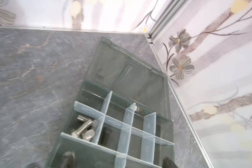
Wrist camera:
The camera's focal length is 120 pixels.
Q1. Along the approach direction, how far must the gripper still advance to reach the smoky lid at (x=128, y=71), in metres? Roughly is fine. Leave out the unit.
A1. 0.36

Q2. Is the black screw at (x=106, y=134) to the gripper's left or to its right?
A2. left

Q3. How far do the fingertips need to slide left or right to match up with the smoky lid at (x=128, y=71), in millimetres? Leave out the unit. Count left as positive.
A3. -42

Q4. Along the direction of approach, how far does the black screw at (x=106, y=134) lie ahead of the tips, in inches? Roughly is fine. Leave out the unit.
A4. 7

